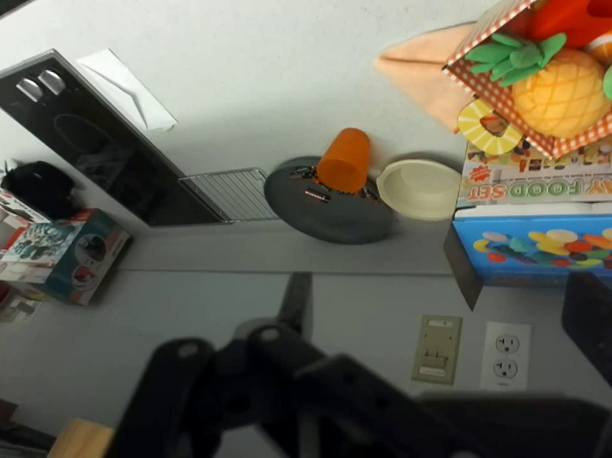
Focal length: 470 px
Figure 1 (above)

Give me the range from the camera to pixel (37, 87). Approximately 93.8 cm
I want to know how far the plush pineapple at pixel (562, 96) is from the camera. Approximately 44.4 cm
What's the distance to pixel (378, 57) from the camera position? Approximately 60.5 cm
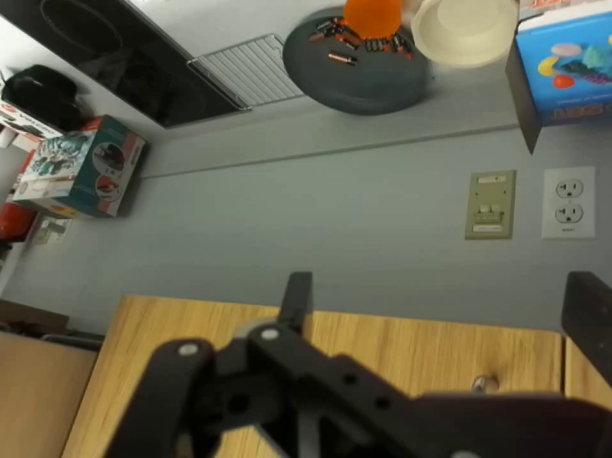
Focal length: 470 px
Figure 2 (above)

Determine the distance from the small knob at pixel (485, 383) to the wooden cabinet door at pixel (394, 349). Approximately 7.0 cm
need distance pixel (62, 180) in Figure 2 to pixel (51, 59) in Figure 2 Approximately 29.6 cm
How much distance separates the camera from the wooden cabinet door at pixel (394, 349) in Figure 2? Approximately 31.9 cm
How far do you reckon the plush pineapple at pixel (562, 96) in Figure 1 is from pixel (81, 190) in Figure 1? Approximately 118.2 cm
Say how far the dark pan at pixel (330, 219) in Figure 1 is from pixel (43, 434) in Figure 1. Approximately 79.0 cm
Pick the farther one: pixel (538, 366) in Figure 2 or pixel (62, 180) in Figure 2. Pixel (62, 180) in Figure 2
